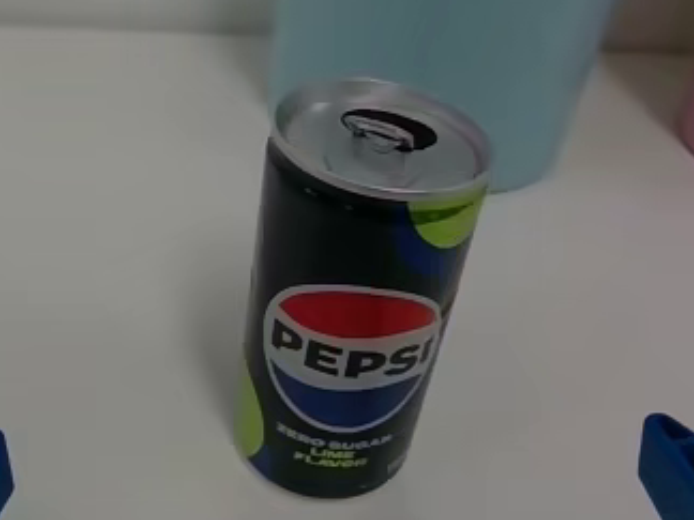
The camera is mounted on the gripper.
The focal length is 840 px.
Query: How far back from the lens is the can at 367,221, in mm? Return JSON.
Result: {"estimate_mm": 179}
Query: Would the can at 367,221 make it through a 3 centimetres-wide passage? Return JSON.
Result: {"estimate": false}
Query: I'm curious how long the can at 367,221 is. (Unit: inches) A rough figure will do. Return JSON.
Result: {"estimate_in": 4}
